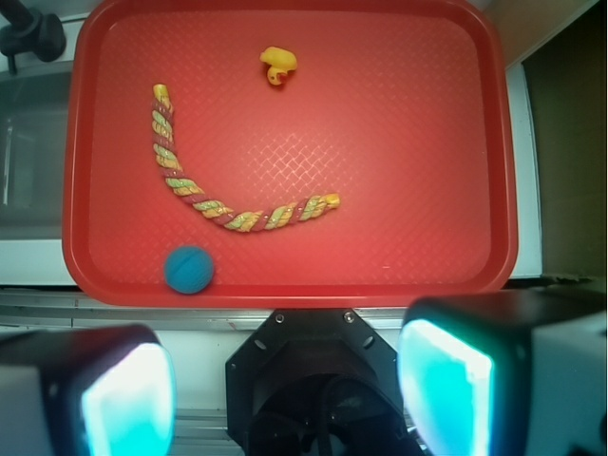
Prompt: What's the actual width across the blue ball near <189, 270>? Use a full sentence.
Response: A gripper closing on the blue ball near <189, 270> needs an opening of about 3.9 cm.

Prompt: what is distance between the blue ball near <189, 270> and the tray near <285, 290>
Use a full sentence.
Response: The distance of the blue ball near <189, 270> from the tray near <285, 290> is about 8.3 cm.

